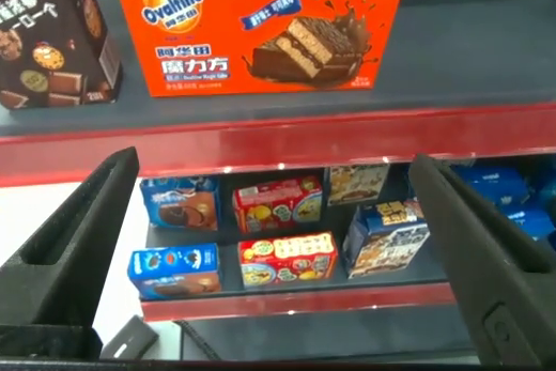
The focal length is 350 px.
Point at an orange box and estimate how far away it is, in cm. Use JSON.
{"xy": [257, 40], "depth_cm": 23.2}
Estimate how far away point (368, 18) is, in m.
0.221
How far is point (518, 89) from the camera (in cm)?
26.7
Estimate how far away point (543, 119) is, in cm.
26.5
